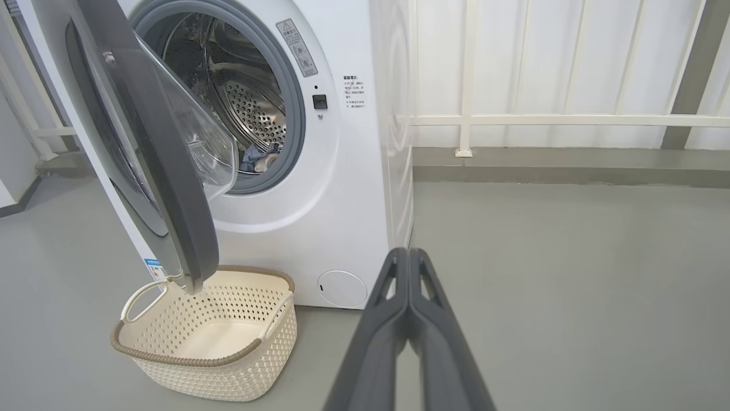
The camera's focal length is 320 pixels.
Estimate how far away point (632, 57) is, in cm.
105.9
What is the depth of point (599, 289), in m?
0.714
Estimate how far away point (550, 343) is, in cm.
60.0
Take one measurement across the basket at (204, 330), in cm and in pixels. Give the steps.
Physical span ≈ 30.2 cm
Edge pixels: (117, 323), (295, 339)
Apparent span = sqrt((295 - 117)^2 + (339 - 323)^2) = 179 px
